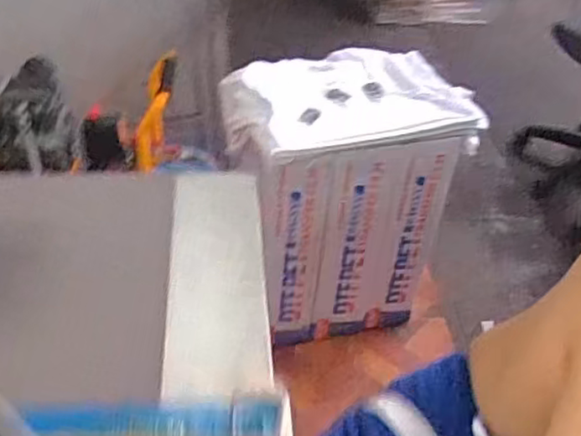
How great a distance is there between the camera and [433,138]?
1498 mm

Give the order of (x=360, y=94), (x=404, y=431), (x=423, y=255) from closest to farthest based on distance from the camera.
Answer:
(x=404, y=431) < (x=360, y=94) < (x=423, y=255)

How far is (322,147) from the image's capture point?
1420mm

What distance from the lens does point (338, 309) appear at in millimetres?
1835

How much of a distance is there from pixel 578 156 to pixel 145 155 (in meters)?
1.725

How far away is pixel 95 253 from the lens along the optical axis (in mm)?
866

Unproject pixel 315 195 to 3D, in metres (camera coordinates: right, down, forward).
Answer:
(0.058, -0.052, 1.540)

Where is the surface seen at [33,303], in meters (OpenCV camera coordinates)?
(-0.327, 0.109, 0.831)

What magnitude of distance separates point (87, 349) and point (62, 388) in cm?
5.8

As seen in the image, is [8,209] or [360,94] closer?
[8,209]

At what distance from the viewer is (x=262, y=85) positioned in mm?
1515

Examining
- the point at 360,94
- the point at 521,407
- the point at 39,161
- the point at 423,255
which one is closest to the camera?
the point at 521,407

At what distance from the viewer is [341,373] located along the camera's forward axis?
6.124 ft

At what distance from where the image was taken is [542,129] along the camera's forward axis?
9.005 ft

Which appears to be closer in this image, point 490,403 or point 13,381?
point 490,403

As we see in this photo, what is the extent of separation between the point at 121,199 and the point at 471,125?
90.7cm

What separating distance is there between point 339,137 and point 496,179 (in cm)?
124.2

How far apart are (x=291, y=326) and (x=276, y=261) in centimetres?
25.3

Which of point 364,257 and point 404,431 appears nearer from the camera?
point 404,431

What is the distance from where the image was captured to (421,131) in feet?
4.839

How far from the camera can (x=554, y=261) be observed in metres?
2.216

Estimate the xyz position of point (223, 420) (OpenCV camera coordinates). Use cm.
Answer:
(-5.1, 15.5, 50.4)

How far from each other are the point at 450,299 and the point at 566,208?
65.4 centimetres
